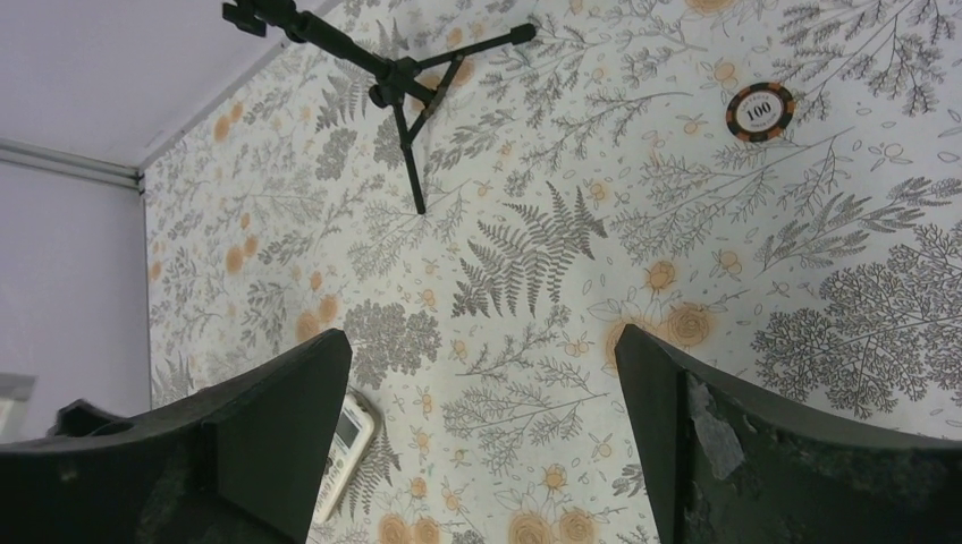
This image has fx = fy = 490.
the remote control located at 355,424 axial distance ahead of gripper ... 11.1 cm.
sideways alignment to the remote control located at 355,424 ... Left 12.4 cm.
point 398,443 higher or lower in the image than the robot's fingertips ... Lower.
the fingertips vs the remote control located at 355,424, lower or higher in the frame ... Higher.
